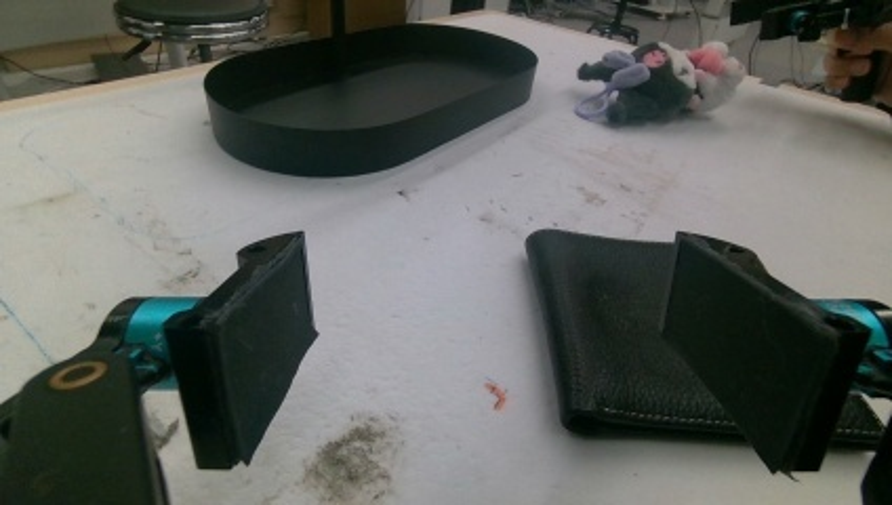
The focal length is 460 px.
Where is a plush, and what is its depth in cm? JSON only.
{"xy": [663, 81], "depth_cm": 37.1}
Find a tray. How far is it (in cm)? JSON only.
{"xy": [333, 108], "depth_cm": 34.6}
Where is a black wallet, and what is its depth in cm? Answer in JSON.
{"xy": [630, 388], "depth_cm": 16.0}
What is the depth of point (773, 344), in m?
0.07
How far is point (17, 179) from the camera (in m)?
0.24
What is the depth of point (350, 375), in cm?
16.7
